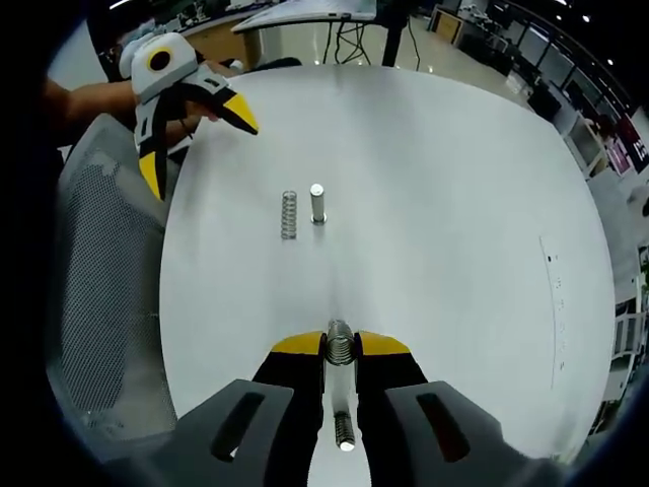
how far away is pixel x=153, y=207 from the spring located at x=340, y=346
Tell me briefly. Straight-line distance, the spring located at x=340, y=346 to pixel x=153, y=207: 312mm.
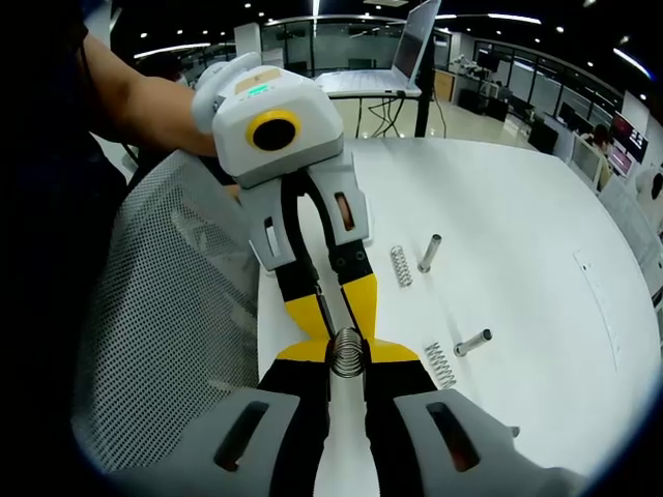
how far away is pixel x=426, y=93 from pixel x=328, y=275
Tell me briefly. Straight-line distance, pixel x=328, y=275 to pixel x=426, y=93: 599mm.
